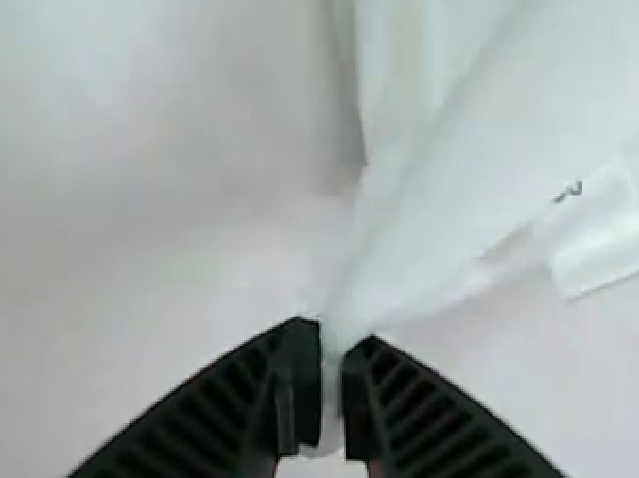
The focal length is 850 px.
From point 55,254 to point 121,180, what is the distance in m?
0.029

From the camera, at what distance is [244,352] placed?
0.405 ft

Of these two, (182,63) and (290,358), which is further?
(182,63)

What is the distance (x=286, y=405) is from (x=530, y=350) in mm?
106

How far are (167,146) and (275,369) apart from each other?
11.3 cm

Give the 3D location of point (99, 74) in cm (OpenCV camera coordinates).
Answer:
(-5.6, -4.2, 22.0)

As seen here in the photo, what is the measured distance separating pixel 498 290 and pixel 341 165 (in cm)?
4.9

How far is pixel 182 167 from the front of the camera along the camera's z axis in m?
0.220

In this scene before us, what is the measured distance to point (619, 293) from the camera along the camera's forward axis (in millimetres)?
200

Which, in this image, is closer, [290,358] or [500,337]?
[290,358]

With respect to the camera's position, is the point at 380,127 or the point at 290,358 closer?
the point at 290,358

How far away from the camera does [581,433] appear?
0.690ft

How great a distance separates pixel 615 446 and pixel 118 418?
0.435 ft

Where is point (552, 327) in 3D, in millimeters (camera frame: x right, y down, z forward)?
(57, 22, 206)

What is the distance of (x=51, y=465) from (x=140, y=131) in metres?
0.101

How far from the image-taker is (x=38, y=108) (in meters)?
0.226

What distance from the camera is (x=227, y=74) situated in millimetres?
212

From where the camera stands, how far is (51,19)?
8.66 inches

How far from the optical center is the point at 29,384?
24.5 centimetres

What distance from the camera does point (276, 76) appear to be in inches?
8.22

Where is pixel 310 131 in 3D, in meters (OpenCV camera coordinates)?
(-0.002, -0.026, 0.210)
